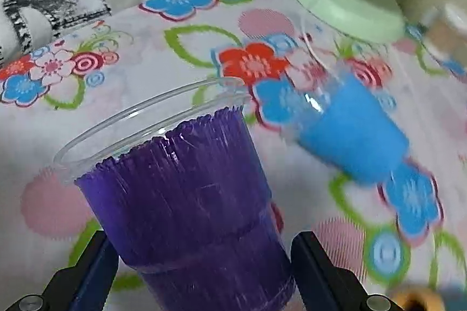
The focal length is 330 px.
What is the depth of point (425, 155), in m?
0.275
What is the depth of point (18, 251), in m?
0.188
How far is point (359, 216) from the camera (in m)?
0.234
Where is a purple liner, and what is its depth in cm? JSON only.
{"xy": [191, 216], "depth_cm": 9.2}
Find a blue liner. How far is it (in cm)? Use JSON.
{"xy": [353, 135], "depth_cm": 21.7}
